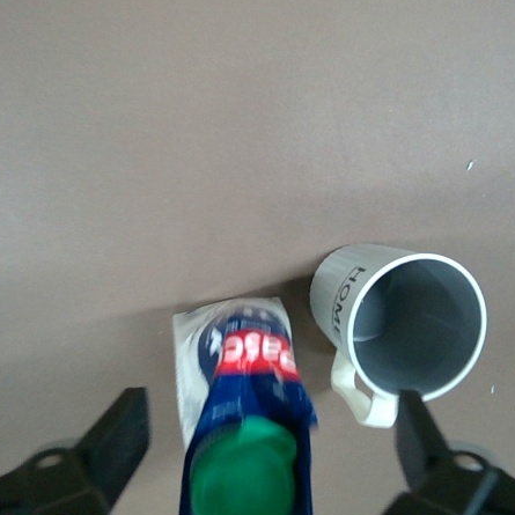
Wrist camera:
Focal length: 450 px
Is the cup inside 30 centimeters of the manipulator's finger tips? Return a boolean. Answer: True
